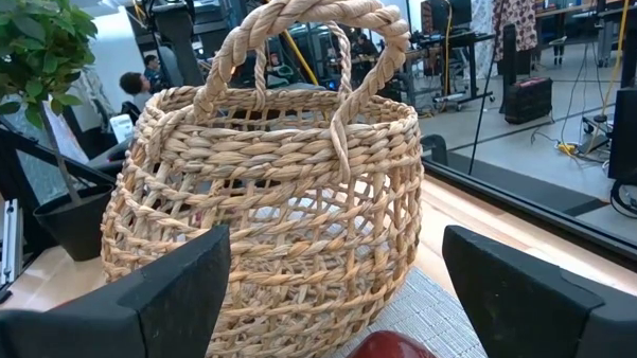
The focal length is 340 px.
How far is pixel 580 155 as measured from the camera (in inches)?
106.33

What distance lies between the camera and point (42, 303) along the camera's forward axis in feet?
1.498

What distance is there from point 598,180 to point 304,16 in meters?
2.846

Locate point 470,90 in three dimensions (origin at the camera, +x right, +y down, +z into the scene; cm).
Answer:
(199.7, -116.6, 457.1)

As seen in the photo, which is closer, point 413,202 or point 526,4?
point 413,202

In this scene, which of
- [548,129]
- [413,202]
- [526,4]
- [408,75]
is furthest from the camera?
[408,75]

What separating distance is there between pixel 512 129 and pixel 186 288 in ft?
13.384

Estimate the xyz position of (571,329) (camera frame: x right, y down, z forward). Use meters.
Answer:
(0.047, 0.028, 0.064)

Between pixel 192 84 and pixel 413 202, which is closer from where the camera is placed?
pixel 413 202

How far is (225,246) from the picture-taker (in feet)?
0.319

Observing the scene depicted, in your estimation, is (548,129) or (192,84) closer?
(192,84)

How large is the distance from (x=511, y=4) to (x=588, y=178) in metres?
2.718

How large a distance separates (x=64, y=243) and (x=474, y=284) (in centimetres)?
64.3

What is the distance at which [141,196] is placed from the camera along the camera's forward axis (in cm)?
18.4

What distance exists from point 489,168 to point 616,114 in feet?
2.792

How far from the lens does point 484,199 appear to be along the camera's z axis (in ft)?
1.606

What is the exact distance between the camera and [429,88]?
4.826m

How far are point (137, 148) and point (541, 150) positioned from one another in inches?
132.19

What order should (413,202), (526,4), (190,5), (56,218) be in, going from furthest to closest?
(526,4), (190,5), (56,218), (413,202)

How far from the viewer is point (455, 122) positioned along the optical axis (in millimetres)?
4213

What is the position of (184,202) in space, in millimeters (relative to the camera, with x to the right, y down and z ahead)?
(-67, 12, 171)

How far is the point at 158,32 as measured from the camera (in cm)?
67.6

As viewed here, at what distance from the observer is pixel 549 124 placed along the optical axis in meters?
3.487
